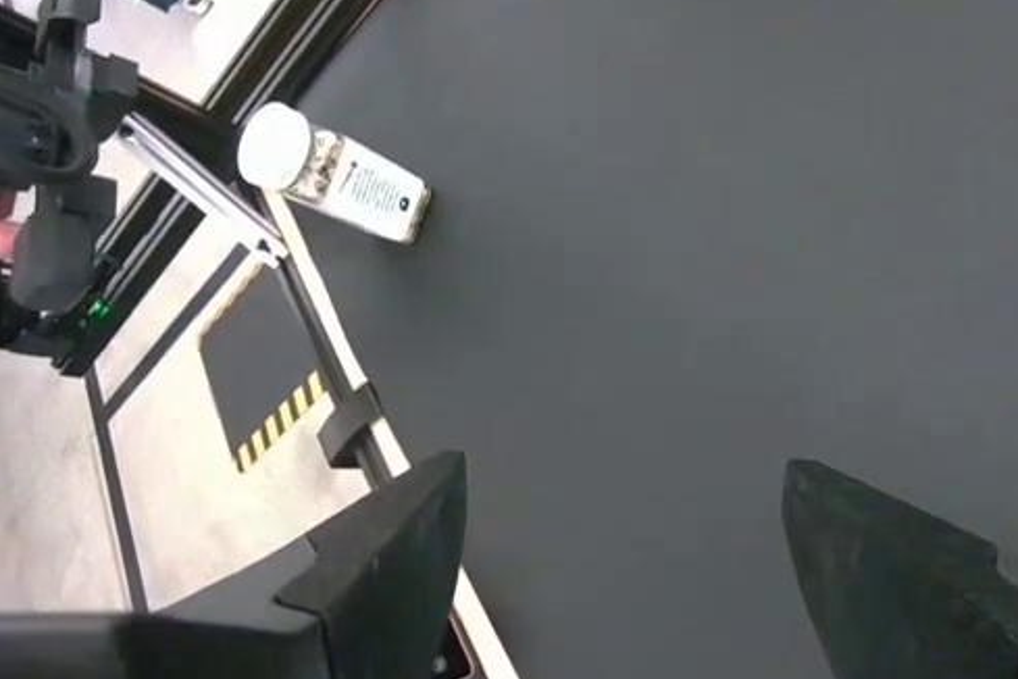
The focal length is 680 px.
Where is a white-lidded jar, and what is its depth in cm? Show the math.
Pixel: (298, 159)
Edge pixels: (241, 133), (424, 210)
Span in the image = sqrt((424 - 241)^2 + (210 - 133)^2) = 199 px
Physical span ≈ 11.0 cm
Distance = focal length * physical span / span in the image = 680 * 11.0 / 199 = 37.6 cm
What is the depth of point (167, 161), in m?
0.48
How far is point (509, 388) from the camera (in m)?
0.38
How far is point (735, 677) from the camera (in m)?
0.30
